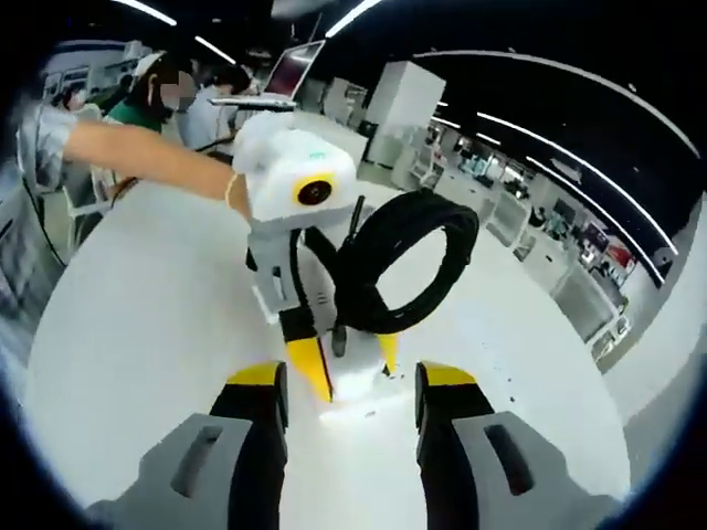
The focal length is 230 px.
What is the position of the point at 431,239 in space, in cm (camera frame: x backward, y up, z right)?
(-54.1, 6.0, 19.2)

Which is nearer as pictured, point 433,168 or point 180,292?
point 180,292

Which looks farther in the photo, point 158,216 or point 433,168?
point 433,168

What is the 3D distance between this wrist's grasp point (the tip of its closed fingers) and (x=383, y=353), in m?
0.016

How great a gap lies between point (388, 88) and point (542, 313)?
4821 millimetres

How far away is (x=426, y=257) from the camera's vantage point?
0.456m

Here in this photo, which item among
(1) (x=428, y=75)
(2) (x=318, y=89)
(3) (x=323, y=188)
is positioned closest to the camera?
(3) (x=323, y=188)

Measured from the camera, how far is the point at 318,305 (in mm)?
235

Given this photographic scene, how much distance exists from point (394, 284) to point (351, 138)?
1.947 metres

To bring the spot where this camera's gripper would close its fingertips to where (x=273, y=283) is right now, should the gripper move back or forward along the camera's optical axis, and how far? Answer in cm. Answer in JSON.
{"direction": "forward", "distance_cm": 2.9}

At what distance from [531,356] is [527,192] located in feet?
15.276

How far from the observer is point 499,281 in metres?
0.506

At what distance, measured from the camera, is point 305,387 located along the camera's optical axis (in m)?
0.187

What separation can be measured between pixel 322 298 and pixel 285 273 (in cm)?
8.8

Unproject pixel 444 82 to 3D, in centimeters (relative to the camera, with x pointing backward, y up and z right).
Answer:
(-338.2, 367.6, 187.6)

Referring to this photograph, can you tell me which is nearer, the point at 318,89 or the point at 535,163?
the point at 535,163

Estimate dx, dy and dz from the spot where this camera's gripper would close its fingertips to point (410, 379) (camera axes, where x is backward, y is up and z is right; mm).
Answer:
(-101, -71, 53)

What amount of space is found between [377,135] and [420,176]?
5.465ft

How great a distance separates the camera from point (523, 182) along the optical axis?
349.4 cm

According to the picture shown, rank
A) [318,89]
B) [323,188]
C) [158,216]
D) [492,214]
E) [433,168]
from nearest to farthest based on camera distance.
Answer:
1. [323,188]
2. [158,216]
3. [492,214]
4. [433,168]
5. [318,89]

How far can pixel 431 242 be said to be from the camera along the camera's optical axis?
52.3 centimetres

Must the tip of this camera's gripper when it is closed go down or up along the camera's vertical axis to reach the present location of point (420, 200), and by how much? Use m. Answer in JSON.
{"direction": "up", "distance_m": 0.083}

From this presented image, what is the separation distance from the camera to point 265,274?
0.157 metres

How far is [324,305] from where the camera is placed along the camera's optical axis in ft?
0.775

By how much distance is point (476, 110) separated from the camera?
3621 mm

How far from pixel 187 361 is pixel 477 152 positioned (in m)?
5.297

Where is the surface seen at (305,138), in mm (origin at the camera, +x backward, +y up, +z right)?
(-137, 83, -31)
